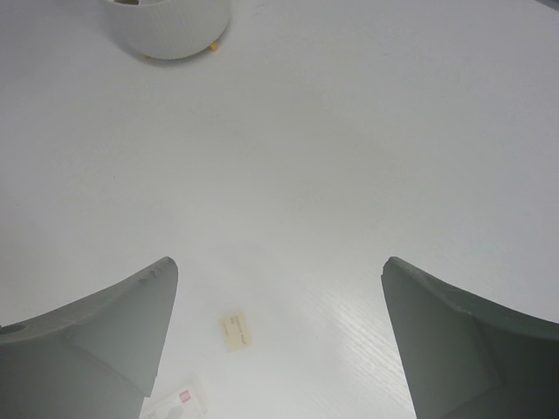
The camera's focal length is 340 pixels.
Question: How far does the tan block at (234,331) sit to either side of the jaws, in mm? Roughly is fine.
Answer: 43 mm to the left.

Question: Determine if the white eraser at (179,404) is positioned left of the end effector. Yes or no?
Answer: Yes

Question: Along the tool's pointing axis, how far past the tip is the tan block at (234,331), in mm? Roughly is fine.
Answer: 47 mm ahead.

